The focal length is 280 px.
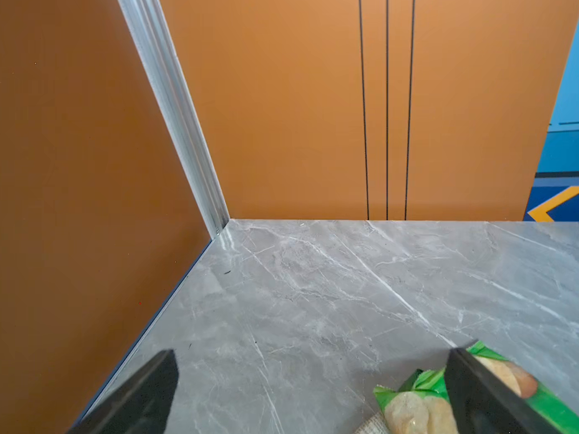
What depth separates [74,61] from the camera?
15.19 inches

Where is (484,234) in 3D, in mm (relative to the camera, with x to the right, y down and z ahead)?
(331, 28, 450)

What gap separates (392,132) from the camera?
0.467 metres

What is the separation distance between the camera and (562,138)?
39.4 cm

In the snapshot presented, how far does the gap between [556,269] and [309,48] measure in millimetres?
477

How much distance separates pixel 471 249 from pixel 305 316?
11.15 inches

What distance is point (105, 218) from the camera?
0.434 metres

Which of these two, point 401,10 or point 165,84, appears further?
point 165,84

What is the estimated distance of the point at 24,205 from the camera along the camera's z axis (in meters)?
0.344

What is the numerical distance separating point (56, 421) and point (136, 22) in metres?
0.533

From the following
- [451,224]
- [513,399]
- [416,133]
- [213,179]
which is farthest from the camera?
[213,179]

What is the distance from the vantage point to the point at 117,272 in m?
0.451

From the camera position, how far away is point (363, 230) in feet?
1.709

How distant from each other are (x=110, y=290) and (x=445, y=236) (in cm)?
53.8

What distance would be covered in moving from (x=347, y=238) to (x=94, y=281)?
1.289 feet

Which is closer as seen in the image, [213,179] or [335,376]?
[335,376]

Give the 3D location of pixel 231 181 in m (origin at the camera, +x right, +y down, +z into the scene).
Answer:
(-0.124, -0.073, 0.621)

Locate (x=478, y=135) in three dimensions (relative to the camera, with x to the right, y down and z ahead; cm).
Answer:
(31.0, -12.5, 42.8)

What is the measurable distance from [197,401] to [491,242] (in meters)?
0.473

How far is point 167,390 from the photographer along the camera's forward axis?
92 millimetres

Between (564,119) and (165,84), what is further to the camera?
(165,84)

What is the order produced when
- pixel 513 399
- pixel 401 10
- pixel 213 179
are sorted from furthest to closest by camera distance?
pixel 213 179, pixel 401 10, pixel 513 399

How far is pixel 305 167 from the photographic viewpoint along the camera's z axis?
551 millimetres
